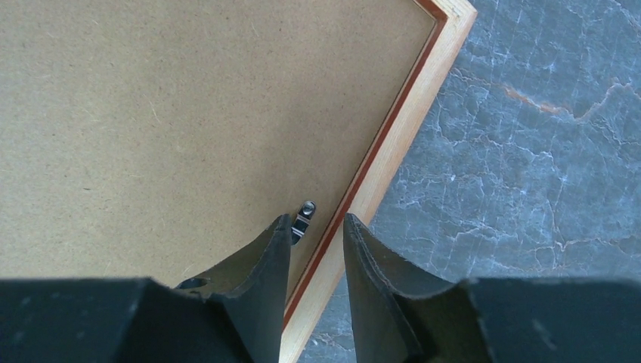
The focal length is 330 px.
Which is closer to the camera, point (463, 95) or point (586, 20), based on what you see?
point (463, 95)

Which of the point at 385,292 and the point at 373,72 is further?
the point at 373,72

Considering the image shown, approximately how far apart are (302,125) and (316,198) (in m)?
0.036

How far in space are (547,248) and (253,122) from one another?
0.230 meters

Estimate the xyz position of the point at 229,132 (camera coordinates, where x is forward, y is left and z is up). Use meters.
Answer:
(0.140, 0.038, 0.022)

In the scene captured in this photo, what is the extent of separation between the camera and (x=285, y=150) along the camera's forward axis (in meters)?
0.150

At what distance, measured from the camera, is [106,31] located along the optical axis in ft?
0.390

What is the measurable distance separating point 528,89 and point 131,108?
0.729ft

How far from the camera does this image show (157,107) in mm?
129

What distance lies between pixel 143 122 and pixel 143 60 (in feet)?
0.078

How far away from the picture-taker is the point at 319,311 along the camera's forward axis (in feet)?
0.558

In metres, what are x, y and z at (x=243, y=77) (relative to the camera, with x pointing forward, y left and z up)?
(0.138, 0.032, 0.045)

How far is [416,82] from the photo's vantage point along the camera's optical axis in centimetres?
16.2

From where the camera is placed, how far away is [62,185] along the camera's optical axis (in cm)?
12.2

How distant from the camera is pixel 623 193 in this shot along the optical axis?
0.257 m

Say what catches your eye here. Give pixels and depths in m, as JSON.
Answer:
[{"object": "clip", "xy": [304, 213], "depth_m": 0.158}]

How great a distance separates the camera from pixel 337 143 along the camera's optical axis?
15.8 centimetres

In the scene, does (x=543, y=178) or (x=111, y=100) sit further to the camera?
(x=543, y=178)
